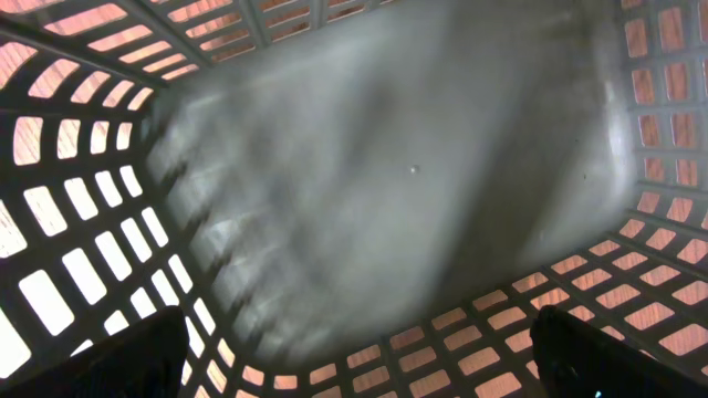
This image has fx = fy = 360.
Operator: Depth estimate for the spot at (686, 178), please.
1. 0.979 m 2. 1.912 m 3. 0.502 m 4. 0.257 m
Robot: 4
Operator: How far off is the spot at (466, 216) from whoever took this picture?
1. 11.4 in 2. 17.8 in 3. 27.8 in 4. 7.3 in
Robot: 1
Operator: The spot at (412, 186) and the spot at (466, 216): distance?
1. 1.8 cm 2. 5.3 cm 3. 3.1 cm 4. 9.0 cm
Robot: 2
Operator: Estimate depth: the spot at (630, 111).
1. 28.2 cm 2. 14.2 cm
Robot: 1
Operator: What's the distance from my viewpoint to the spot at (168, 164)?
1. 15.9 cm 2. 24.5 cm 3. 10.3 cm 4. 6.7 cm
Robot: 2
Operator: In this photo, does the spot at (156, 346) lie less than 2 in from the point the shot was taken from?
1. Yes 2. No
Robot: 2
